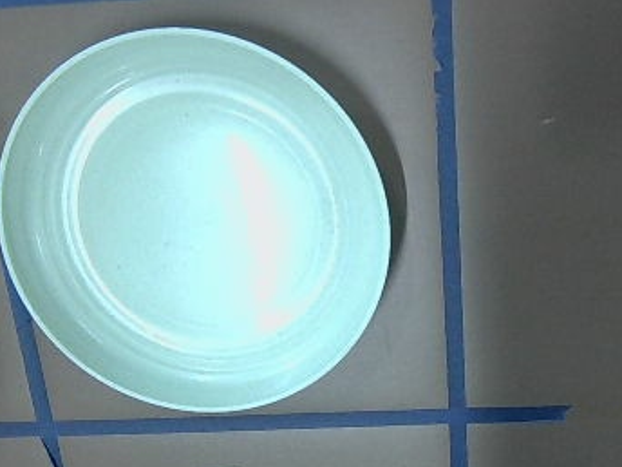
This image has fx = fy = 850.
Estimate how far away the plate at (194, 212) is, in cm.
41.2
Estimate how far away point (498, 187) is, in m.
0.438
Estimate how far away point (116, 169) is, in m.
0.433
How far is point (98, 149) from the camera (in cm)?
42.8
